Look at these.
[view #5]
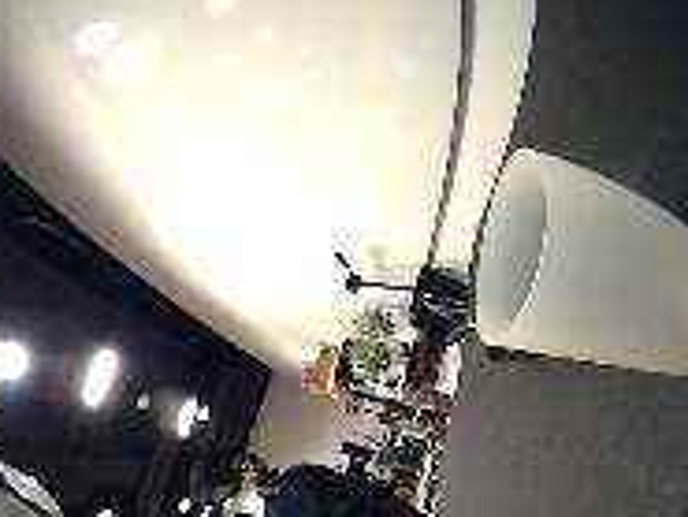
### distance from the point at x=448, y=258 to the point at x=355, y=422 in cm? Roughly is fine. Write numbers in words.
Five hundred fifty-six centimetres

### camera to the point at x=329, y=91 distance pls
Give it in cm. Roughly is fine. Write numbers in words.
Seventy-four centimetres

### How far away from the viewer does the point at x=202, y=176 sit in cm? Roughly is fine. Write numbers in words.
One hundred fifteen centimetres

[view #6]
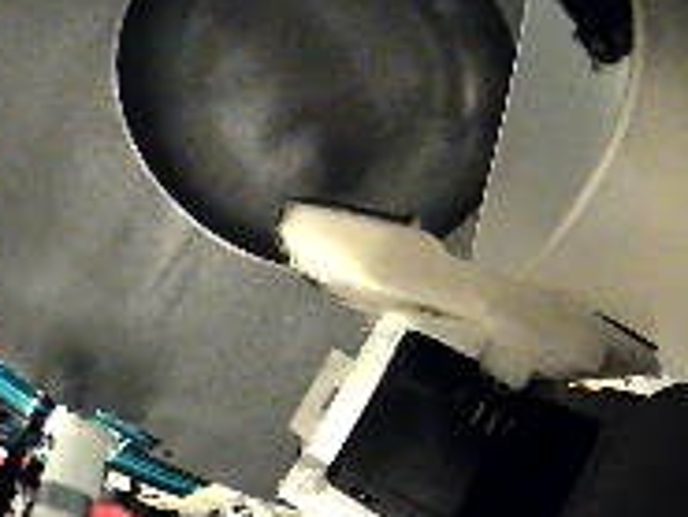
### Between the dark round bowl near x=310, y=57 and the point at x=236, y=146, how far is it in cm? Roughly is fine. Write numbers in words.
Nine centimetres

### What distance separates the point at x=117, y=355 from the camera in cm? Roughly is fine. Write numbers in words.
Twenty-one centimetres

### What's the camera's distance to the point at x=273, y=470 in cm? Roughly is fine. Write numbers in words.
Thirty-two centimetres

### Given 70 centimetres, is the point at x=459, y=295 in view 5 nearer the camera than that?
No

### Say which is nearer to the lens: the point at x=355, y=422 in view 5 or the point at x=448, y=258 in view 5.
The point at x=448, y=258 in view 5

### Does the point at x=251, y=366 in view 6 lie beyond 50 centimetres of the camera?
No

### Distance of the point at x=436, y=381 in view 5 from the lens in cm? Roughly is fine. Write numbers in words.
One hundred forty-four centimetres

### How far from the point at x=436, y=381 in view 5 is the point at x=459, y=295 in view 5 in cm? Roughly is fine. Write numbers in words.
Forty-nine centimetres

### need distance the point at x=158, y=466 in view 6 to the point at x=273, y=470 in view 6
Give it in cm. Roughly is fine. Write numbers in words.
Forty centimetres

